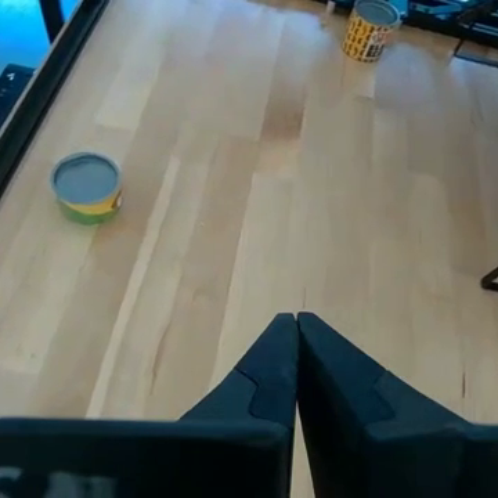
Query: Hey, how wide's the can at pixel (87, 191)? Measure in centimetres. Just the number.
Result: 6.3
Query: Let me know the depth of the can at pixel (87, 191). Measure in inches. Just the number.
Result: 16.9
